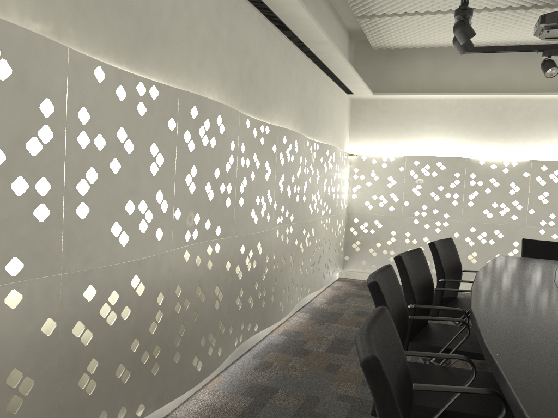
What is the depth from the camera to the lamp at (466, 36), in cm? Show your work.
Opposite edges: (463, 21), (461, 54)
Real span parallel to the image plane ≈ 20.3 cm
Span in the image = √((463 − 461)² + (54 − 21)²) = 33 px
Focal length ≈ 480 px
Depth = focal length × real span / span in the image = 480 × 20.3 / 33 = 295.3 cm
